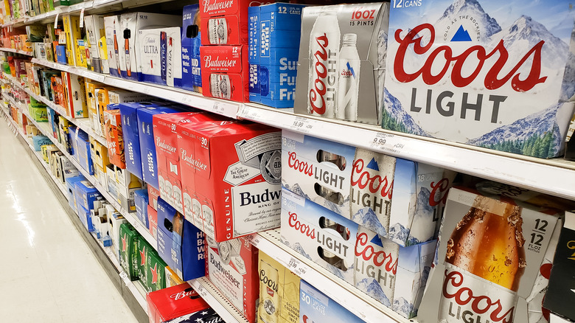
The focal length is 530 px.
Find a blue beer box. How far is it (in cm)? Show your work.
Location: (180, 242)
Opposite edges: (158, 198), (195, 277)
Apparent size = sqrt((195 - 158)**2 + (277 - 198)**2) = 87 px
True size ~ 24.5 cm
Depth = focal length * true size / apparent size = 530 * 24.5 / 87 = 149.3 cm
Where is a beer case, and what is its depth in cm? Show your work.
Location: (231, 176)
Opposite edges: (214, 116), (245, 234)
Apparent size = sqrt((245 - 214)**2 + (234 - 116)**2) = 122 px
True size ~ 27.5 cm
Depth = focal length * true size / apparent size = 530 * 27.5 / 122 = 119.5 cm
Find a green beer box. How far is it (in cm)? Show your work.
Location: (129, 250)
Opposite edges: (127, 223), (131, 279)
Apparent size = sqrt((131 - 127)**2 + (279 - 223)**2) = 56 px
True size ~ 21.3 cm
Depth = focal length * true size / apparent size = 530 * 21.3 / 56 = 201.6 cm
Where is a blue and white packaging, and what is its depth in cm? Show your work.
Location: (191, 49)
Opposite edges: (191, 4), (191, 90)
Apparent size = 90 - 4 = 86 px
True size ~ 22.9 cm
Depth = focal length * true size / apparent size = 530 * 22.9 / 86 = 141.1 cm
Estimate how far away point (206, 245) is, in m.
1.467
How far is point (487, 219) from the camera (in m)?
0.815
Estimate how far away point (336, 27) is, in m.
0.947
